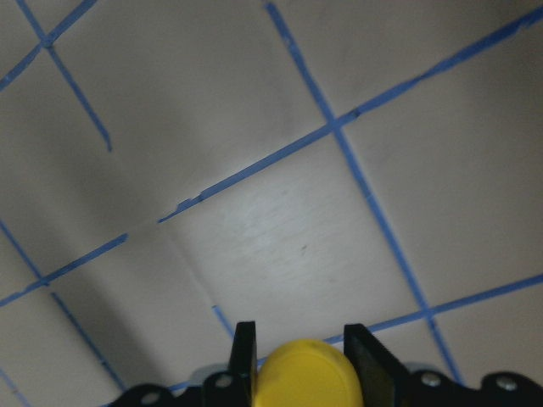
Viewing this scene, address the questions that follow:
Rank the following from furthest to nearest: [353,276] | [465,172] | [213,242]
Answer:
[213,242] > [353,276] > [465,172]

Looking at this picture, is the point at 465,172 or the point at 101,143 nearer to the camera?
the point at 465,172

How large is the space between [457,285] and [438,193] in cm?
11.0

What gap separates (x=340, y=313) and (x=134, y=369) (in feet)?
1.149

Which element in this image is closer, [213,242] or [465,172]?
[465,172]

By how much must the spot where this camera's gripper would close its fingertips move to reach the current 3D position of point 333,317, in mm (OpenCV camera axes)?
(63, 83, 327)

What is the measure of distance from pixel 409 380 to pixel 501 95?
1.084ft

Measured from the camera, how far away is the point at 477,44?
344 millimetres

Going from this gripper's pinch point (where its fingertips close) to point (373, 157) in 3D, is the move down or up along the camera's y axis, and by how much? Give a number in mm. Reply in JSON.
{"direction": "up", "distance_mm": 105}

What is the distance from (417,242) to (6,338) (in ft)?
2.253

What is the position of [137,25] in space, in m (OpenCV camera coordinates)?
(-0.143, -0.187, 0.414)

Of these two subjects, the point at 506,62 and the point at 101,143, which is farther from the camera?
the point at 101,143

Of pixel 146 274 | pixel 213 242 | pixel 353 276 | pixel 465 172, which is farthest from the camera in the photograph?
pixel 146 274

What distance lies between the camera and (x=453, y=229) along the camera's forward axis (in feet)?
1.346

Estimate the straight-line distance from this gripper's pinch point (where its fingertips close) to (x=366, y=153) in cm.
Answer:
28.0

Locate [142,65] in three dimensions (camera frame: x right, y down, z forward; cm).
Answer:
(-14.2, -15.0, 42.9)

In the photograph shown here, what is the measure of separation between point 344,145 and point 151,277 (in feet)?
1.039

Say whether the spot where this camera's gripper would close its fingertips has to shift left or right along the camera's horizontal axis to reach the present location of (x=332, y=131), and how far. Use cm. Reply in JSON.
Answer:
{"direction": "right", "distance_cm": 4.8}

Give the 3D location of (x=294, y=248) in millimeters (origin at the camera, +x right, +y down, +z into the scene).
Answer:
(25, 53, 466)

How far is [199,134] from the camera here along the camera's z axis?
1.451 feet

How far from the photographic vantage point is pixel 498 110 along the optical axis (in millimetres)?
359

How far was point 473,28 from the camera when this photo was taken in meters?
0.341

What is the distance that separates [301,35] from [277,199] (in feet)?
0.569

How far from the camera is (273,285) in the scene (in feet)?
1.615

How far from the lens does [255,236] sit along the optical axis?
0.473 m

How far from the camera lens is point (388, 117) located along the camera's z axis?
0.385m

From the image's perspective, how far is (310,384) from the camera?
13.8 cm
